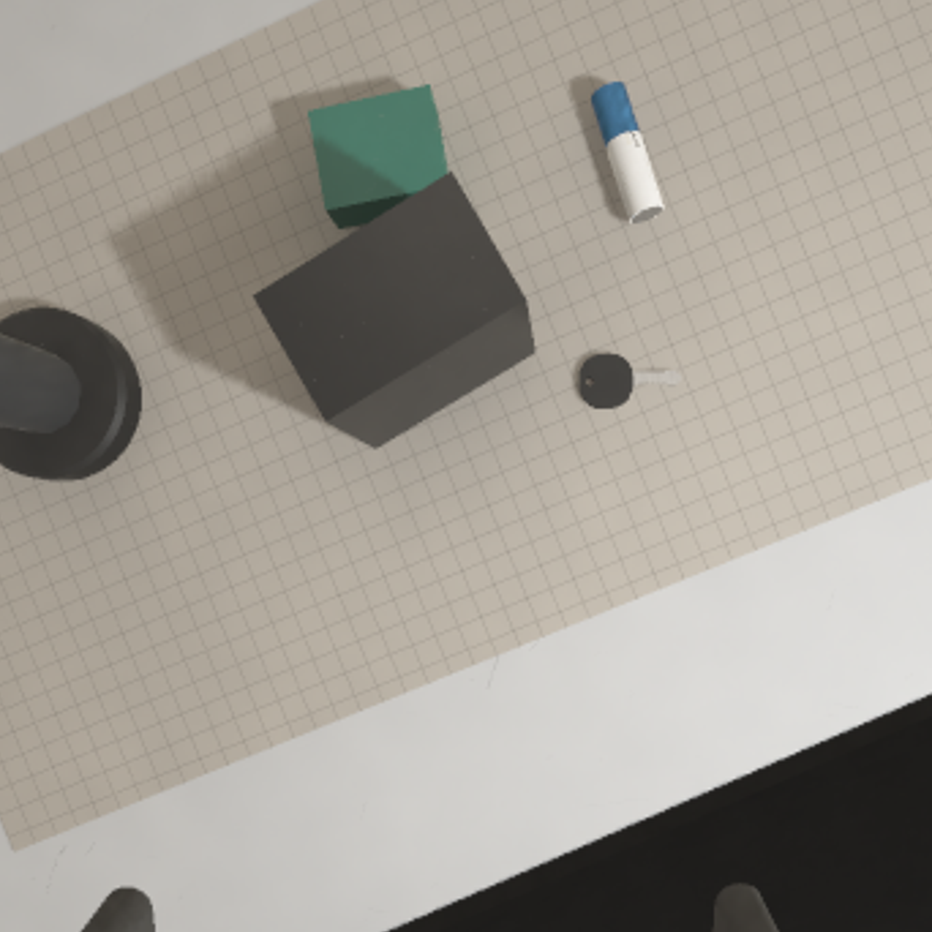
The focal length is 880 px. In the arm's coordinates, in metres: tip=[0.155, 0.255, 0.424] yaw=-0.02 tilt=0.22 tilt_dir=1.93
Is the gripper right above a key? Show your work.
Key: at (617, 380)
Spot straight below the gripper: (531, 664)
Offset right in the picture ≈ 0.044 m
Offset up in the picture ≈ 0.149 m
Picture right, in the arm's axes = (cos(yaw), sin(yaw)) = (cos(-0.02), sin(-0.02)) = (1.000, -0.020)
Picture up, in the arm's axes = (-sin(yaw), cos(yaw)) = (0.020, 1.000)
Move = offset right × picture right + offset up × picture up = 0.044 × (1.000, -0.020) + 0.149 × (0.020, 1.000) = (0.047, 0.148) m
Target = tip + move = (0.155, 0.255) + (0.047, 0.148) = (0.202, 0.403) m
Length of the move = √(0.047² + 0.148²) = 0.155 m
Lined up (within 0.02 m)? 0.155 ≥ 0.02, so no
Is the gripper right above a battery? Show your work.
Battery: at (628, 151)
Spot straight below the gripper: (531, 664)
Offset right in the picture ≈ 0.048 m
Offset up in the picture ≈ 0.259 m
Picture right, in the arm's axes = (cos(yaw), sin(yaw)) = (cos(-0.02), sin(-0.02)) = (1.000, -0.020)
Picture up, in the arm's axes = (-sin(yaw), cos(yaw)) = (0.020, 1.000)
Move = offset right × picture right + offset up × picture up = 0.048 × (1.000, -0.020) + 0.259 × (0.020, 1.000) = (0.053, 0.258) m
Target = tip + move = (0.155, 0.255) + (0.053, 0.258) = (0.208, 0.513) m
Length of the move = √(0.053² + 0.258²) = 0.263 m
Lined up (within 0.02 m)? 0.263 ≥ 0.02, so no
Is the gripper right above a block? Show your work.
Block: at (401, 317)
Spot straight below the gripper: (531, 664)
Offset right in the picture ≈ -0.051 m
Offset up in the picture ≈ 0.158 m
Picture right, in the arm's axes = (cos(yaw), sin(yaw)) = (cos(-0.02), sin(-0.02)) = (1.000, -0.020)
Picture up, in the arm's axes = (-sin(yaw), cos(yaw)) = (0.020, 1.000)
Move = offset right × picture right + offset up × picture up = -0.051 × (1.000, -0.020) + 0.158 × (0.020, 1.000) = (-0.048, 0.159) m
Target = tip + move = (0.155, 0.255) + (-0.048, 0.159) = (0.107, 0.414) m
Length of the move = √((-0.048)² + 0.159²) = 0.166 m
Lined up (within 0.02 m)? 0.166 ≥ 0.02, so no
